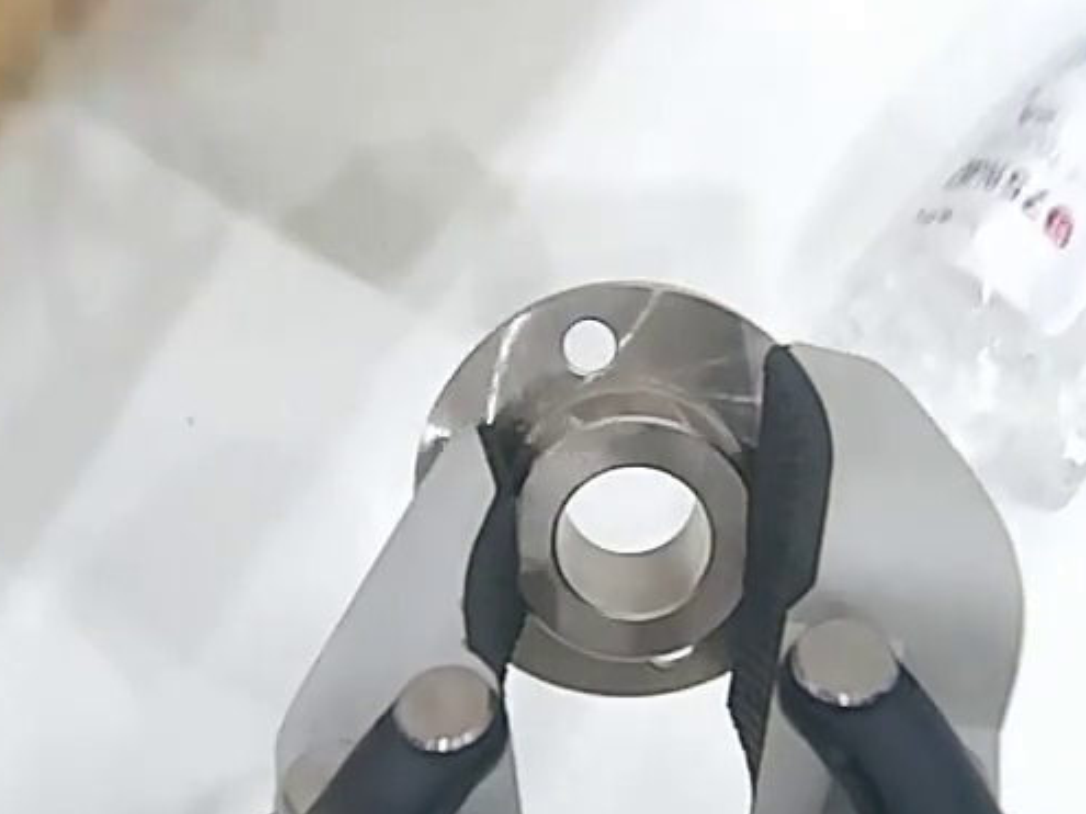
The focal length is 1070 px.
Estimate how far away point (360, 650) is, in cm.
9.4
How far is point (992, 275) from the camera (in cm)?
22.2
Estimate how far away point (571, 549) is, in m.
0.12
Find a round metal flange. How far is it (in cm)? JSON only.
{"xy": [604, 378], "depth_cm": 12.2}
